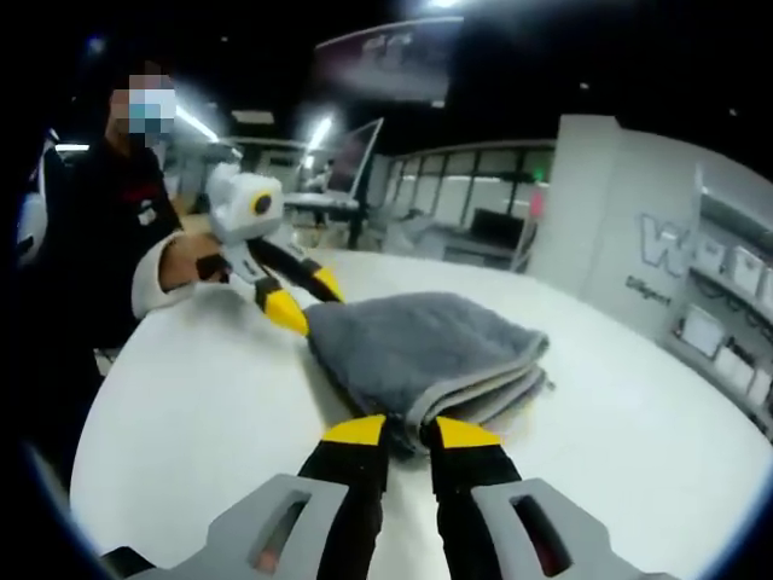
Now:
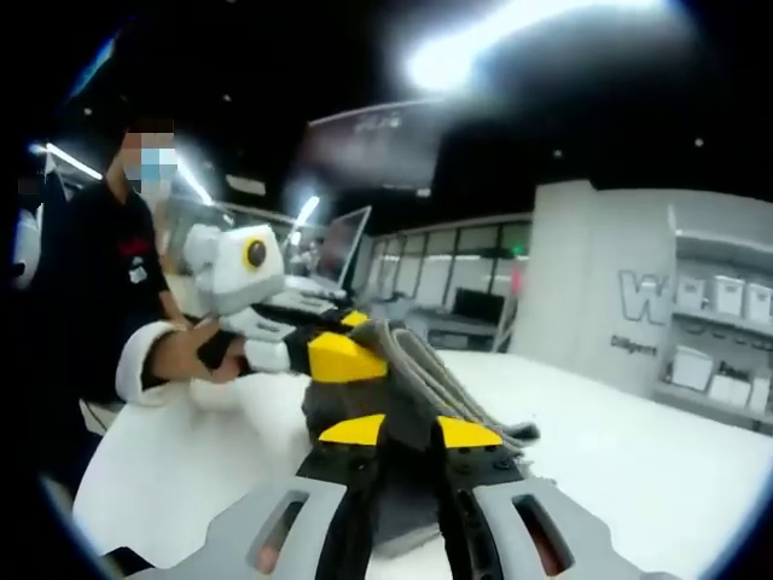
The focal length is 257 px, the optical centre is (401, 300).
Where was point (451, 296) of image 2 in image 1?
[469, 216]
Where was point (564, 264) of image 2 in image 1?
[586, 195]
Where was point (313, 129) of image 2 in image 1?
[319, 54]
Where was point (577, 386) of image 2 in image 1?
[591, 318]
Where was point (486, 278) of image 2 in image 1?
[505, 201]
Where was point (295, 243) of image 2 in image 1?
[308, 167]
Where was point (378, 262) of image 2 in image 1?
[395, 181]
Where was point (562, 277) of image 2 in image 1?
[583, 208]
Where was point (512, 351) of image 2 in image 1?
[530, 273]
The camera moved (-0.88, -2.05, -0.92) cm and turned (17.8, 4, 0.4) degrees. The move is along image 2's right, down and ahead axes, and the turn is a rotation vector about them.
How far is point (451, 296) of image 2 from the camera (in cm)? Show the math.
In image 1: (469, 216)
Lens distortion: small
With the camera's turn undone = (469, 216) rotated by (-17.8, -4, -0.4) degrees = (447, 299)
Disparity in x = 447 - 451 = -4 px, too small to triangulate
Depth: about 455.2 cm
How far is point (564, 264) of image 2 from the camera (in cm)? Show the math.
In image 1: (586, 195)
Lens distortion: too large to triangulate
Depth: about 222.9 cm
